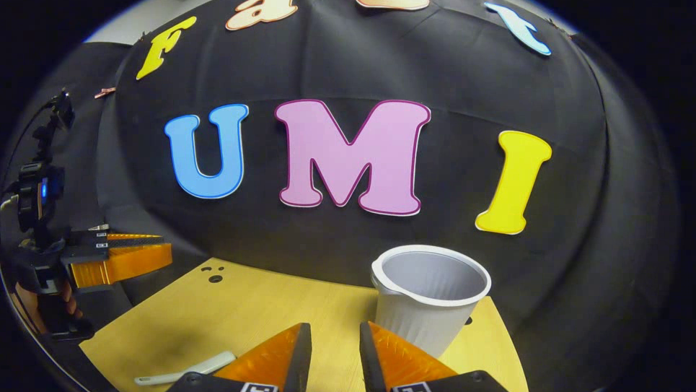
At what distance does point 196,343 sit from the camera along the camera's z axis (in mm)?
328

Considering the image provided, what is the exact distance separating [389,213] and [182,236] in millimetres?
703

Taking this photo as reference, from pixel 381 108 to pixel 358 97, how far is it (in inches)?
2.11

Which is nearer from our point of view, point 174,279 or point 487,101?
point 487,101

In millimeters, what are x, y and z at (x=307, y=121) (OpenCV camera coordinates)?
(-84, -184, 470)

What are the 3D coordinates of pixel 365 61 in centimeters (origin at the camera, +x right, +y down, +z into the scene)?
(4.0, -32.4, 40.7)

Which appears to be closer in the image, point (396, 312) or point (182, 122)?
point (396, 312)

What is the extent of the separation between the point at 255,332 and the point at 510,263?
0.710 meters

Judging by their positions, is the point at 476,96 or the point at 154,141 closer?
the point at 476,96

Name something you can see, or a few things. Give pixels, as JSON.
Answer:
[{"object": "white ribbed bin", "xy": [428, 297]}]

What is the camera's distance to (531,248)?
493 millimetres

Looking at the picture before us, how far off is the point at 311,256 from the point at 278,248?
99mm

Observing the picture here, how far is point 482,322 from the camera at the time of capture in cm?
43.6

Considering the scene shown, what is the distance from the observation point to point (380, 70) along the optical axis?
0.412 m

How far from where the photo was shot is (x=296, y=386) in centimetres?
6.5

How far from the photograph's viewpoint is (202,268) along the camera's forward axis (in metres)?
0.677

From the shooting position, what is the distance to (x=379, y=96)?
43.4cm

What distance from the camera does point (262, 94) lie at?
464 mm
